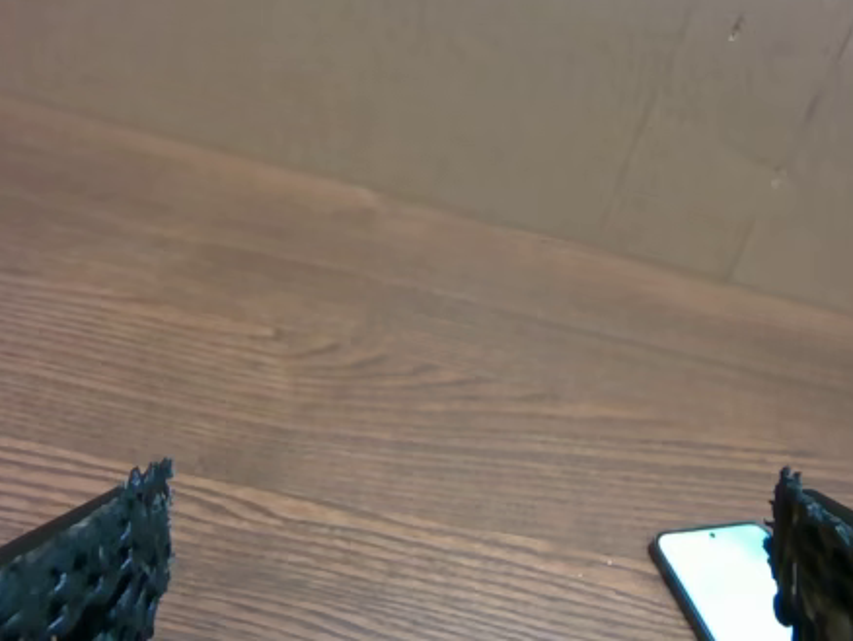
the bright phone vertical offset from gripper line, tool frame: 0.19 m down.
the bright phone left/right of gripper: Right.
